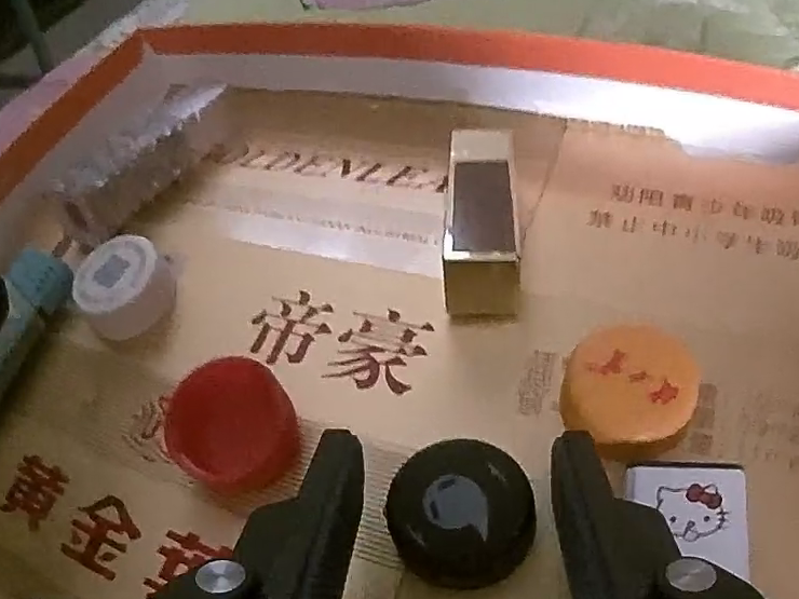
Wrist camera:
If a visual-servo error is the Hello Kitty lighter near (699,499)'s pixel position minus the black round cap near (459,508)'s, does the x part of that error point right or left?
Answer: Right
Which way would a fan aimed from the black round cap near (459,508) at the Hello Kitty lighter push the air, left or right as seen by the camera?
Answer: Right
